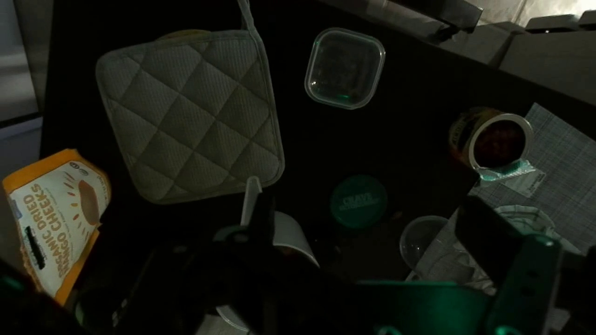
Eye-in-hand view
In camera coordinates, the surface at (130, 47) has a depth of 402 millimetres.
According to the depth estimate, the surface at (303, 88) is 448 millimetres from the camera.
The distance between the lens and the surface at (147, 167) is 455 millimetres.
